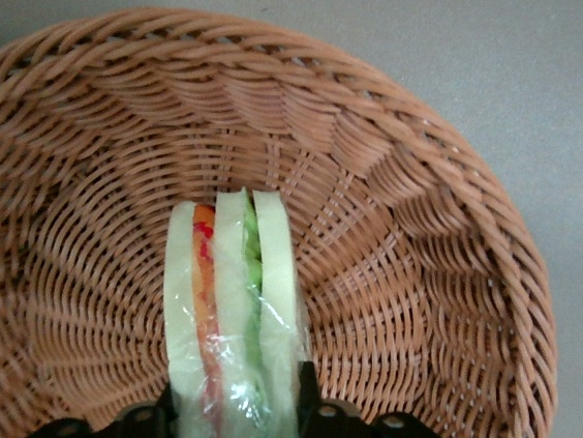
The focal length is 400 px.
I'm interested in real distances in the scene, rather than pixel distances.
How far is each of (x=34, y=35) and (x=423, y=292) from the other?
7.28 inches

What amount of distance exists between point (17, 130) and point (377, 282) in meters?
0.17

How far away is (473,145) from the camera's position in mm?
182

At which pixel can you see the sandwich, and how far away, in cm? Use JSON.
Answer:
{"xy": [235, 292], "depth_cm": 13.8}

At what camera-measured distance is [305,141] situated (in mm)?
172

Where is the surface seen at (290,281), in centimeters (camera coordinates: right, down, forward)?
(0.0, 2.2, 14.3)

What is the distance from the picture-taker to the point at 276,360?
133 mm

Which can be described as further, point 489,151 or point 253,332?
point 489,151

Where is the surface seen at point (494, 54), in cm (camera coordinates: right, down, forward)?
(8.8, -7.1, 17.2)

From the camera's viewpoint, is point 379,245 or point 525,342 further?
point 379,245

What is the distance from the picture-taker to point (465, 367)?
6.92 inches

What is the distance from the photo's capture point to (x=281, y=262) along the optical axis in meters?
0.14

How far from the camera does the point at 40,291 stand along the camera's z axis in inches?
8.17

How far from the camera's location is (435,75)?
17.6 centimetres

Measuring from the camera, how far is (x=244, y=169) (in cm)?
18.1

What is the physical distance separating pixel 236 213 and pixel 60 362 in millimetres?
147

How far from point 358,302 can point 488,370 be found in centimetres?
6.2

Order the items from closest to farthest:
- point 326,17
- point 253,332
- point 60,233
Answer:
point 253,332, point 326,17, point 60,233
